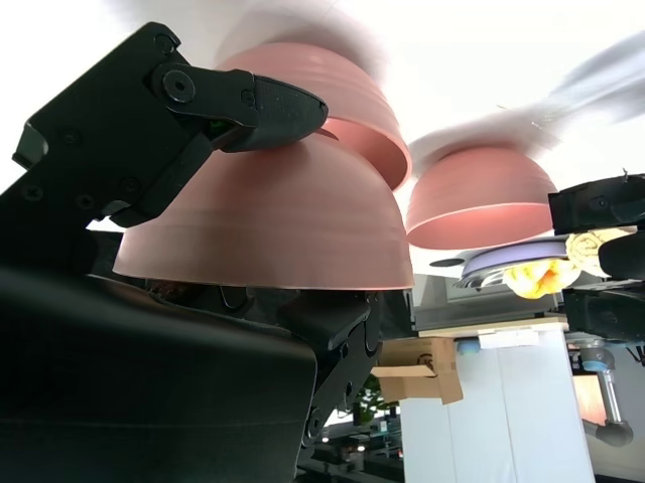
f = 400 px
**Question:** Depth difference? point (497, 287) vs. point (243, 45). In mm, please. Roughly is fine. Return JSON.
**Answer:** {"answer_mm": 1507}

**Question:** Find the depth of point (590, 159). In mm, please. Roughly is fine. Return JSON.
**Answer:** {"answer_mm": 322}

**Question:** By what amount is point (474, 393) deeper than point (441, 54) (mm)? Roughly is fine. Return JSON.
**Answer:** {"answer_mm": 1781}

**Question:** Estimate the real-world distance between point (240, 277) and point (274, 102). In mm, please. Roughly is fine. Return JSON.
**Answer:** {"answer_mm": 46}

**Question:** What depth would a depth sensor at the camera report for point (240, 277) (mm)? Roughly is fine. Return JSON.
**Answer:** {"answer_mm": 106}

**Question:** In the actual world, point (243, 45) is how far from point (590, 159) (mm)? Roughly is fine. Return JSON.
**Answer:** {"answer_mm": 288}

